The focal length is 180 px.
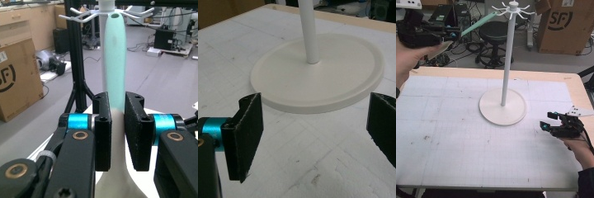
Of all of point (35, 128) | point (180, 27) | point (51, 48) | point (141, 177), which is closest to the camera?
point (141, 177)

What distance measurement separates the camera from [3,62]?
1487 millimetres

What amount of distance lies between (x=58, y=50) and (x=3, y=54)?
185.0 centimetres

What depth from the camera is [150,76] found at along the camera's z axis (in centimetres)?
241.9

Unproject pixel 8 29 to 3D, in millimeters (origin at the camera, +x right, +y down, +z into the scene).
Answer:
(-1271, -981, 2504)

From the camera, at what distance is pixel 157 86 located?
2.186m

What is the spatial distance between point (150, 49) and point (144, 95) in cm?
145.0

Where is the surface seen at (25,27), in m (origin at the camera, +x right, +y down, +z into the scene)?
(-1.134, -1.095, 2.736)

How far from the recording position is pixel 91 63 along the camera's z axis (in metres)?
2.896

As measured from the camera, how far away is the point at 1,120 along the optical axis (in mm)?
1687

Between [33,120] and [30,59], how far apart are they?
0.592 m

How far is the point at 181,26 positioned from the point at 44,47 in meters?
2.393

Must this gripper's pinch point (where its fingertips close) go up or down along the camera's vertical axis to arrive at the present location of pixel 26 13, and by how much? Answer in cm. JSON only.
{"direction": "up", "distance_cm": 129.5}

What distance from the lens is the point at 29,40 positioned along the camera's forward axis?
1.659 meters

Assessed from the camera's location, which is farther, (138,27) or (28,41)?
(138,27)

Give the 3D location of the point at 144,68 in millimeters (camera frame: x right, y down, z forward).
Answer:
(676, -457, 2649)

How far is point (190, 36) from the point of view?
3560mm

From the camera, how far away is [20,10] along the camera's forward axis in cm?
258.1

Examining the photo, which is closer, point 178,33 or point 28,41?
point 28,41

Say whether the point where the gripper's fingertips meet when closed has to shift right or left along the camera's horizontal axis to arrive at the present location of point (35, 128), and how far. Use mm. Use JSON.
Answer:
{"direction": "left", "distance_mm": 571}

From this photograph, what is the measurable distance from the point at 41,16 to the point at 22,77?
172.5cm

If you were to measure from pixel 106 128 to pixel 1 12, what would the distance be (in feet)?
9.357

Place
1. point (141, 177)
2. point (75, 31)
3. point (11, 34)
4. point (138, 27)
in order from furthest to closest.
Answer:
point (138, 27)
point (11, 34)
point (75, 31)
point (141, 177)

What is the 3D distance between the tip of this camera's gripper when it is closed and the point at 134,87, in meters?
2.119

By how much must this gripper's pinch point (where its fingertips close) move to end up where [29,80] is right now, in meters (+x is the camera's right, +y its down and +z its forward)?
(-0.699, -0.193, 1.676)

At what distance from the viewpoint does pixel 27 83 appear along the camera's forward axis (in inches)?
69.72

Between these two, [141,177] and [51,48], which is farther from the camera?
[51,48]
